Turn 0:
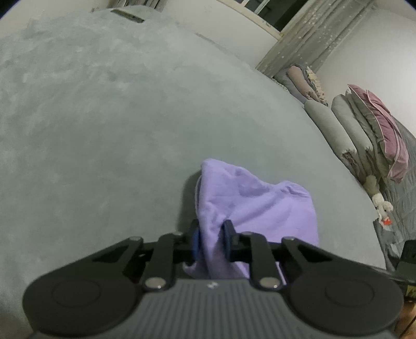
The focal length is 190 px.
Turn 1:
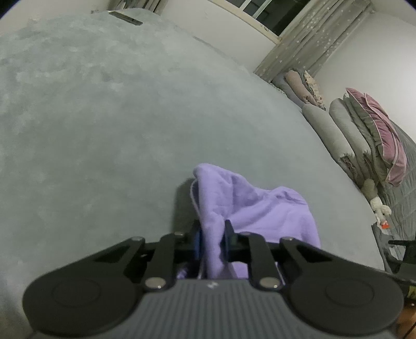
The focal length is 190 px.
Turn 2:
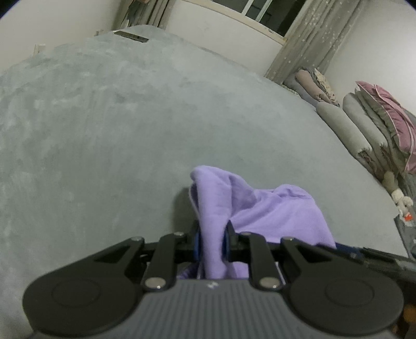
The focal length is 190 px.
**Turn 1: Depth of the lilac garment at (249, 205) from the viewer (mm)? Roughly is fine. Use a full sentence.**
Judging by eye, the lilac garment at (249, 205) is 184 millimetres from the camera.

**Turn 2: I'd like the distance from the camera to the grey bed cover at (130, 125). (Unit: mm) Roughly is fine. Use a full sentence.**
The grey bed cover at (130, 125) appears at a camera distance of 225 millimetres.

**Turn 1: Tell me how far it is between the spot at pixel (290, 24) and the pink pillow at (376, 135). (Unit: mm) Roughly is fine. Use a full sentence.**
The spot at pixel (290, 24) and the pink pillow at (376, 135) sit about 2116 millimetres from each other.

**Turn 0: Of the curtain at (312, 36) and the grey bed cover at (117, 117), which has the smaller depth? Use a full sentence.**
Between the grey bed cover at (117, 117) and the curtain at (312, 36), the nearer to the camera turns out to be the grey bed cover.

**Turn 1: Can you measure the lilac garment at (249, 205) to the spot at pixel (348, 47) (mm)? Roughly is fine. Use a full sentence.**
The segment joining the lilac garment at (249, 205) and the spot at pixel (348, 47) has a length of 3162 millimetres.

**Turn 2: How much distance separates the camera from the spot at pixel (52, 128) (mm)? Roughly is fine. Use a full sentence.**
The spot at pixel (52, 128) lies at roughly 157 millimetres from the camera.

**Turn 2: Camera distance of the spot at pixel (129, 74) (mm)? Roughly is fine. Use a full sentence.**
The spot at pixel (129, 74) lies at roughly 330 millimetres from the camera.

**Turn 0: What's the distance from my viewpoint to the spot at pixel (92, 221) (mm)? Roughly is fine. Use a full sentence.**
The spot at pixel (92, 221) appears at a camera distance of 114 millimetres.

